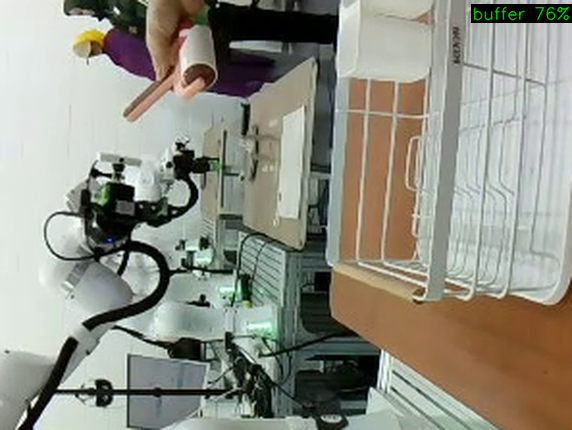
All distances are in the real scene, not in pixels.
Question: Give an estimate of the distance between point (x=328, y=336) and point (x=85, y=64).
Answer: Between point (x=328, y=336) and point (x=85, y=64), the distance is 221 centimeters.

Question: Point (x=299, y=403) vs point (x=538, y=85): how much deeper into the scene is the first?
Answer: Point (x=299, y=403) sits deeper in the scene than point (x=538, y=85), by 165 centimeters.

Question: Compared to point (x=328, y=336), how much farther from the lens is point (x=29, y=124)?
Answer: Seen from the camera, point (x=29, y=124) lies further off than point (x=328, y=336) by about 130 centimeters.

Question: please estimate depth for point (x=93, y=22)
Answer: The image puts point (x=93, y=22) at a depth of 365 centimeters.

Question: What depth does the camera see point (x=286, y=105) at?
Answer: In camera coordinates, point (x=286, y=105) has a depth of 248 centimeters.

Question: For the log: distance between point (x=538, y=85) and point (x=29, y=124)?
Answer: Straight-line distance, point (x=538, y=85) to point (x=29, y=124): 335 centimeters.

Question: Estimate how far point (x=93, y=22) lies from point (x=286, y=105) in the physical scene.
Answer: The actual distance between point (x=286, y=105) and point (x=93, y=22) is close to 171 centimeters.

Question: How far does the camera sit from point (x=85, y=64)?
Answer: Relative to the camera, point (x=85, y=64) sits at a depth of 364 centimeters.

